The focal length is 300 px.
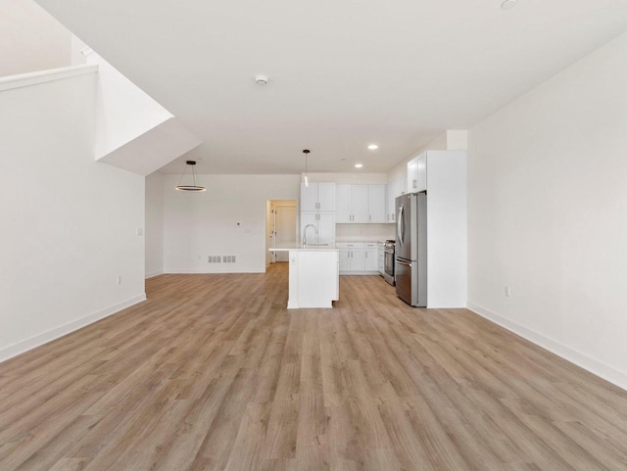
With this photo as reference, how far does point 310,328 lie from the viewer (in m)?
3.67

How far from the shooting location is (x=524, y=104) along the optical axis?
132 inches

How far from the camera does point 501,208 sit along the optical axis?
3.78 meters

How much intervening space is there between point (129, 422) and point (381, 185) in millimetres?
7226

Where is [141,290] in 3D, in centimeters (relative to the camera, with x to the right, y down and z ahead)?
(-288, 92, 506)

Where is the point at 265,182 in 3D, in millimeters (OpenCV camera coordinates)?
(-1338, -1490, 8500)

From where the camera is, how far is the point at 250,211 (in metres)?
8.53

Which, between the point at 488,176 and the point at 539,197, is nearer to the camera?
the point at 539,197

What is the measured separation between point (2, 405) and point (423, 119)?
4.99m

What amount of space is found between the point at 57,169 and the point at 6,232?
899mm

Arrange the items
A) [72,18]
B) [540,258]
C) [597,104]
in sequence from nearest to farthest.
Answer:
[72,18] < [597,104] < [540,258]

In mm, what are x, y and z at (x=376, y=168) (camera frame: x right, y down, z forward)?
(1599, -1686, 7637)

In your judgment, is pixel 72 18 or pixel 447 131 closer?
pixel 72 18

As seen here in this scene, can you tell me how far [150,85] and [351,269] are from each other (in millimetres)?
6016

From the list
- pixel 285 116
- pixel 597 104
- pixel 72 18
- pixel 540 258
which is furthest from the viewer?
pixel 285 116

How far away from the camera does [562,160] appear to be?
9.36 feet

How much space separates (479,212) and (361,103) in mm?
2276

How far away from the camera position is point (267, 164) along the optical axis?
7.18m

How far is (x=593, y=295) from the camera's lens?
2561 millimetres

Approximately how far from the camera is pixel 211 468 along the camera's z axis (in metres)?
1.47

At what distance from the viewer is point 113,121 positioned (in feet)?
13.0

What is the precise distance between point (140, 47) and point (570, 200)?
13.0 feet
